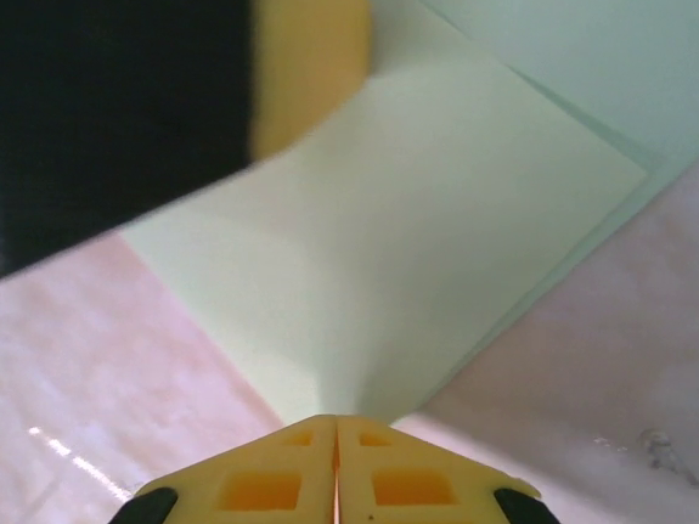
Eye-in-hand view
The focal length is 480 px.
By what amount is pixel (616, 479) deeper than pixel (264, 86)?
around 4.3 centimetres
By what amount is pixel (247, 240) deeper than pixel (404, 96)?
around 2.2 centimetres
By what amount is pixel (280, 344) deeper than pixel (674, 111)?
around 4.1 centimetres
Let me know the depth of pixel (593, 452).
around 9.1 centimetres
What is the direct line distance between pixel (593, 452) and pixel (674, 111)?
around 6.2 centimetres
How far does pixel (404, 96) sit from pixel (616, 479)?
around 8.2 centimetres
